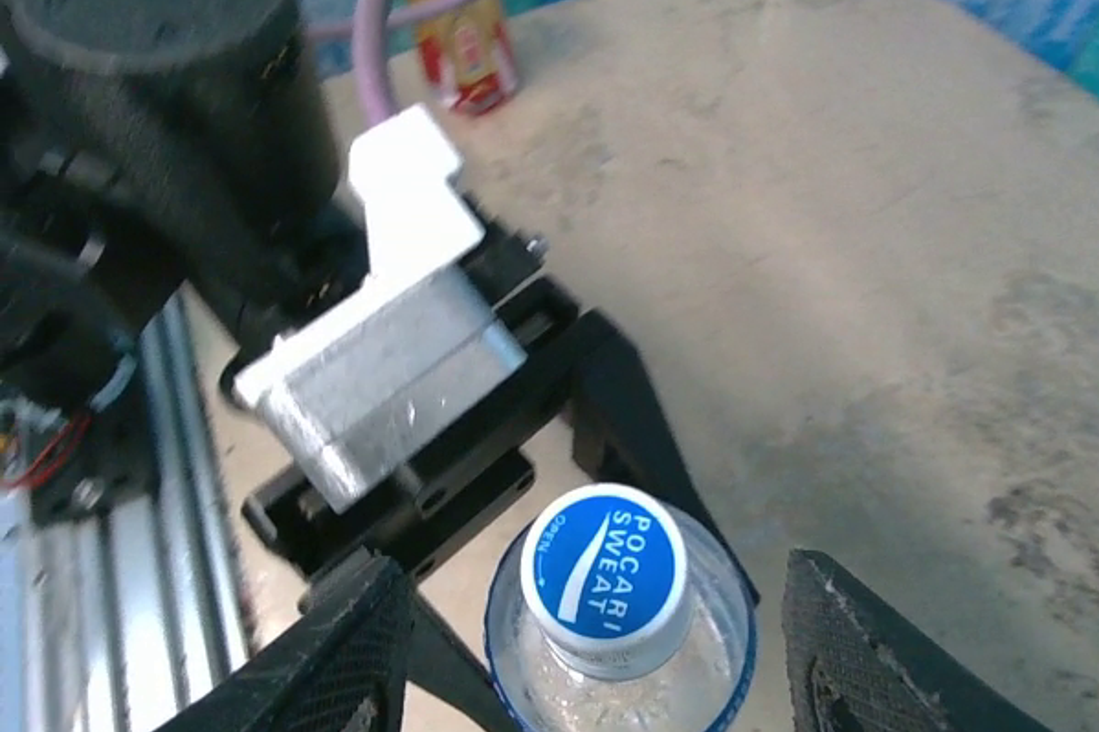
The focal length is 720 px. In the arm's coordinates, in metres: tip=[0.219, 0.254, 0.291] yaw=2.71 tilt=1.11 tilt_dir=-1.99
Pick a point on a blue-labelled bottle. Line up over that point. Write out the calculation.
Blue-labelled bottle: pixel (621, 643)
Where the gripper would land: (605, 645)
Error right in the image ≈ 0.003 m
Error up in the image ≈ 0.000 m
Image right, in the arm's axes = (cos(yaw), sin(yaw)) = (cos(2.71), sin(2.71)) = (-0.908, 0.418)
Image up, in the arm's axes = (-sin(yaw), cos(yaw)) = (-0.418, -0.908)
Move = error right × image right + error up × image up = 0.003 × (-0.908, 0.418) + 0.000 × (-0.418, -0.908) = (-0.003, 0.001) m
Target = tip + move = (0.219, 0.254) + (-0.003, 0.001) = (0.216, 0.255) m
Length of the move = √((-0.003)² + 0.001²) = 0.003 m
Lined up to begin with (within 0.02 m)? 0.003 < 0.02, so yes
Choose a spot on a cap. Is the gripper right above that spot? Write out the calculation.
Cap: pixel (606, 560)
Where the gripper would land: (605, 645)
Error right in the image ≈ 0.000 m
Error up in the image ≈ 0.013 m
Image right, in the arm's axes = (cos(yaw), sin(yaw)) = (cos(2.71), sin(2.71)) = (-0.908, 0.418)
Image up, in the arm's axes = (-sin(yaw), cos(yaw)) = (-0.418, -0.908)
Move = error right × image right + error up × image up = 0.000 × (-0.908, 0.418) + 0.013 × (-0.418, -0.908) = (-0.005, -0.012) m
Target = tip + move = (0.219, 0.254) + (-0.005, -0.012) = (0.214, 0.242) m
Length of the move = √((-0.005)² + (-0.012)²) = 0.013 m
Lined up (within 0.02 m)? 0.013 < 0.02, so yes
